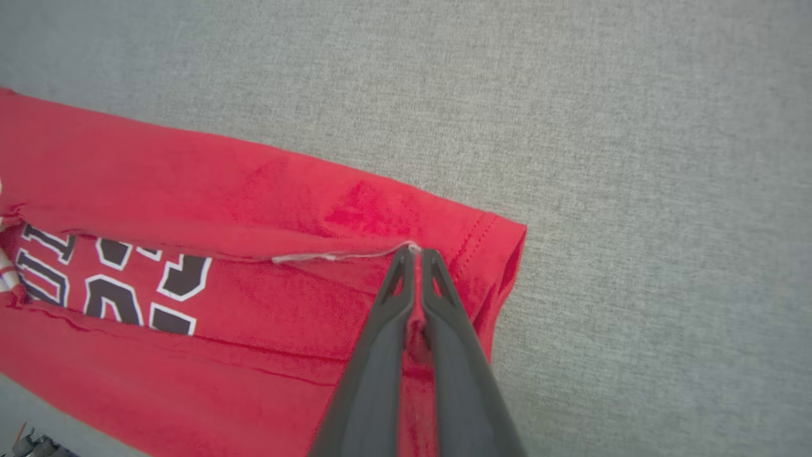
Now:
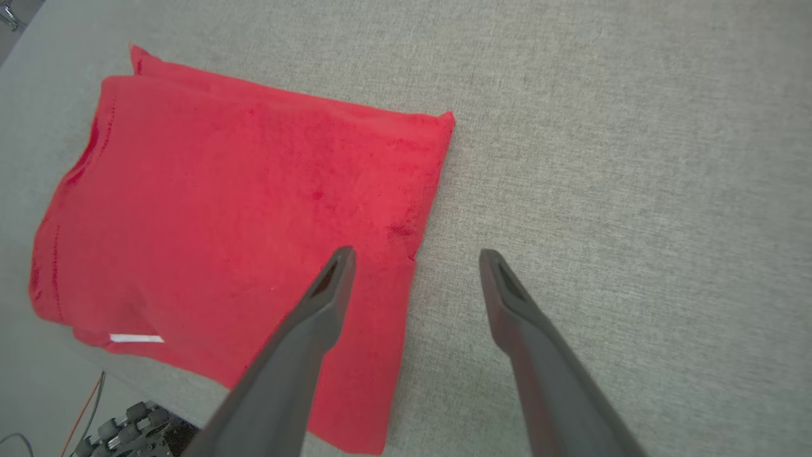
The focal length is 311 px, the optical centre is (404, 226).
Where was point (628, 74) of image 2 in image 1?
[387, 99]
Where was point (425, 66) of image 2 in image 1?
[216, 96]
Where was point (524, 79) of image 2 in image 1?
[297, 106]
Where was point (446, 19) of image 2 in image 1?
[240, 48]
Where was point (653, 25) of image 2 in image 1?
[418, 47]
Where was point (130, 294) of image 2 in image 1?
out of view
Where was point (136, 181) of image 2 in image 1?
out of view
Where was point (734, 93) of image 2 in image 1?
[481, 114]
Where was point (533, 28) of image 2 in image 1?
[313, 55]
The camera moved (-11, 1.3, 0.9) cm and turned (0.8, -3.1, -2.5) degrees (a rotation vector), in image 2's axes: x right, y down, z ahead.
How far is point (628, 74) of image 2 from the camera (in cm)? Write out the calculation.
In image 1: (387, 99)
Lens distortion: small
With the camera's turn undone = (387, 99) rotated by (-0.8, 3.1, 2.5) degrees = (409, 104)
Shift in x = 409 - 628 = -219 px
Pixels from centre = 409 - 404 = 5 px
Depth = (focal length * move right - pixels from centre * move ahead) / shift = (311 * (-11) - 5 * 0.9) / (-219) = (-3421 - 4.5) / (-219) = -3425.5 / (-219) = 15.6 cm
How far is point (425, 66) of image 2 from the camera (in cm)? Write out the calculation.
In image 1: (216, 96)
Lens distortion: small
With the camera's turn undone = (216, 96) rotated by (-0.8, 3.1, 2.5) degrees = (245, 97)
Shift in x = 245 - 425 = -180 px
Pixels from centre = 245 - 404 = -159 px
Depth = (focal length * move right - pixels from centre * move ahead) / shift = (311 * (-11) - (-159) * 0.9) / (-180) = (-3421 - (-143.1)) / (-180) = -3277.9 / (-180) = 18.2 cm
